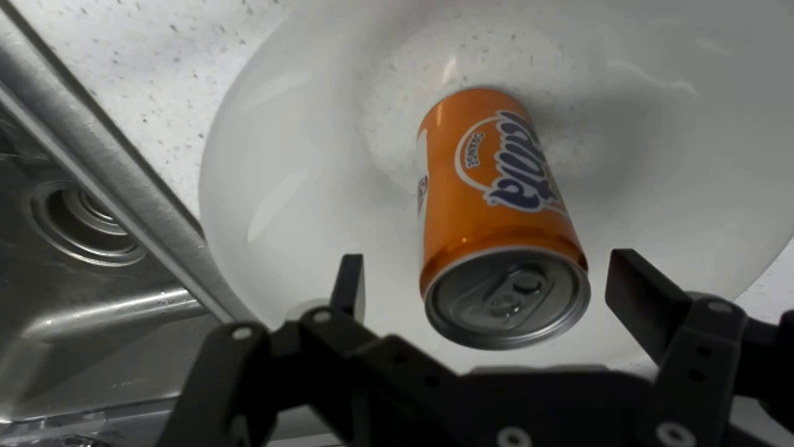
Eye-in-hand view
how wide would u say the orange canned drink at <503, 278> is ~0.051 m
Tell me how far into the scene the orange canned drink at <503, 278> sits, measured from the camera. ~0.143 m
